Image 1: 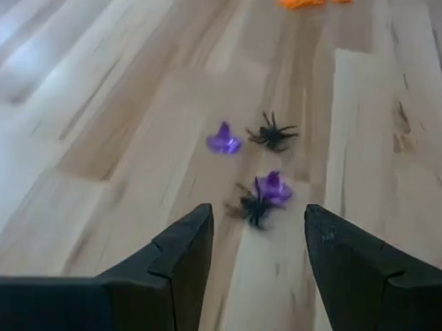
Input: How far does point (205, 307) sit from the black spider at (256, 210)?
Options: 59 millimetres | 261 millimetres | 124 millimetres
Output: 59 millimetres
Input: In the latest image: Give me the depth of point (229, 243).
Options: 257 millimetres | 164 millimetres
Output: 164 millimetres
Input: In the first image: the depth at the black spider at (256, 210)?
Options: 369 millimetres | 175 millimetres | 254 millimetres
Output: 175 millimetres
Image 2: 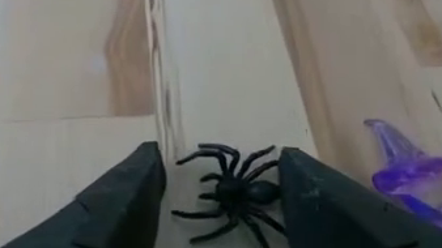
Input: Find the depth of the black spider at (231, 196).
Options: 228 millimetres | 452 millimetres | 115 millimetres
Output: 115 millimetres
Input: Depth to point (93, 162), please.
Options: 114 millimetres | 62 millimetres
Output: 114 millimetres
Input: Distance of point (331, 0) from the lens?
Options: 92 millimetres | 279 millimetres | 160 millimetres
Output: 160 millimetres
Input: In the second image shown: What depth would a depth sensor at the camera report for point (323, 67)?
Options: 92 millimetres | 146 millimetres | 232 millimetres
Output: 146 millimetres
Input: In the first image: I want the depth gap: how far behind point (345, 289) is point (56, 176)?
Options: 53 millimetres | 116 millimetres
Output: 116 millimetres
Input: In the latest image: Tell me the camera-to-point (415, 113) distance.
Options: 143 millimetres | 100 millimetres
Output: 143 millimetres
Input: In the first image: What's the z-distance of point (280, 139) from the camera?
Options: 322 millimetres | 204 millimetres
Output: 204 millimetres
